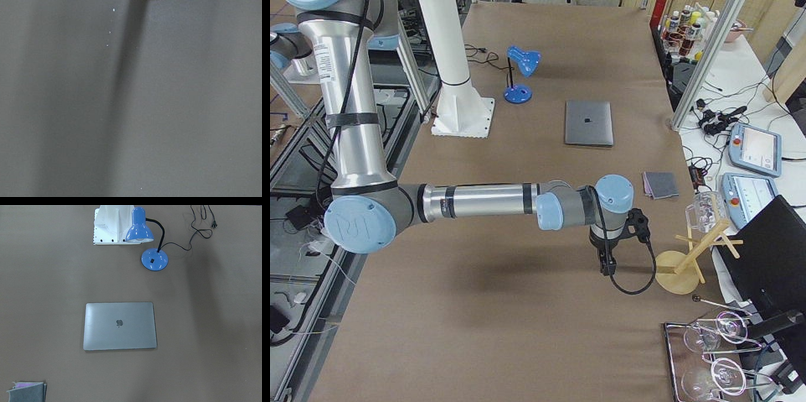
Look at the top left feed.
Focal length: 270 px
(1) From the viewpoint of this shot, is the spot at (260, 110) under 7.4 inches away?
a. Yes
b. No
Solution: b. No
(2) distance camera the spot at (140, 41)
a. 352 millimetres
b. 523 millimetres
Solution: a. 352 millimetres
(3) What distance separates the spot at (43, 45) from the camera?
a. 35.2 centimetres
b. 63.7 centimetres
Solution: a. 35.2 centimetres
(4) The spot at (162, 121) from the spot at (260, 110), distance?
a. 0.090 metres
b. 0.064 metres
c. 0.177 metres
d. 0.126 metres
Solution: d. 0.126 metres
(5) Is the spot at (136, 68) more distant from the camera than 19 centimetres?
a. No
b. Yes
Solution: b. Yes
